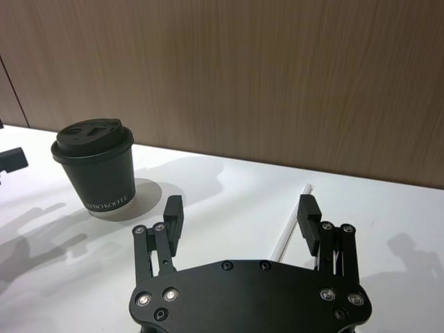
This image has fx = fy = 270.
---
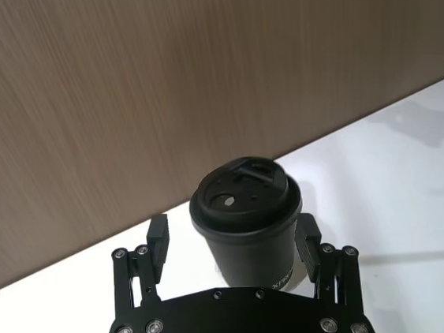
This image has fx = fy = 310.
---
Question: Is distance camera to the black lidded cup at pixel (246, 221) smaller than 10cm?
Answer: nope

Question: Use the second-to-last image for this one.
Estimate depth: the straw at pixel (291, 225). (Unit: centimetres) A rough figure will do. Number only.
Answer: 34

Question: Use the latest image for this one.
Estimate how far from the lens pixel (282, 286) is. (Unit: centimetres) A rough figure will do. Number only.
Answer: 26

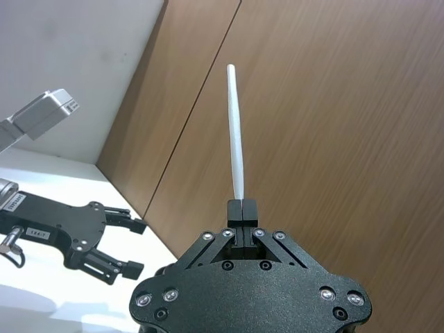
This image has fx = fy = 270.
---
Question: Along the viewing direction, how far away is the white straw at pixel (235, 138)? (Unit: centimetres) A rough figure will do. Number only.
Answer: 20

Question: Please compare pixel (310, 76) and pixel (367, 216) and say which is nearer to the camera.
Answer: pixel (367, 216)

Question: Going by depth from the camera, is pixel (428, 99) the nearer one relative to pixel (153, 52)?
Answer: yep

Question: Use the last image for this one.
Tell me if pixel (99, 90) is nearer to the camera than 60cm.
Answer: nope

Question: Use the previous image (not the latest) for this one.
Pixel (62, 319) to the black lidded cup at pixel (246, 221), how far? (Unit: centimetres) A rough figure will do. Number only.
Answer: 23

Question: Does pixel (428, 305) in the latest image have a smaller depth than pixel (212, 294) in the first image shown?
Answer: nope

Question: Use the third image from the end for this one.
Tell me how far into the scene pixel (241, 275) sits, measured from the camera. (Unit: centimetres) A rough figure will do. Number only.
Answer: 11

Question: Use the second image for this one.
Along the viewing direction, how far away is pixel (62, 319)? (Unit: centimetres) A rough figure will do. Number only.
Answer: 30

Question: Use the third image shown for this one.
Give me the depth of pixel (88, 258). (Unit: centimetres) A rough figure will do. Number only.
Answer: 28

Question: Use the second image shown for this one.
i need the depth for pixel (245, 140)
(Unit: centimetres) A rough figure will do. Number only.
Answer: 44

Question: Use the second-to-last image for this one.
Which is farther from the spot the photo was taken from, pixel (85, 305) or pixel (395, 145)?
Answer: pixel (395, 145)

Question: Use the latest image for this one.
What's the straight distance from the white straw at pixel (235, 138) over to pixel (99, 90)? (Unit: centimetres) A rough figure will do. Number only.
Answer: 80

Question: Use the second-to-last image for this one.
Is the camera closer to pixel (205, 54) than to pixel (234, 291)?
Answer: nope

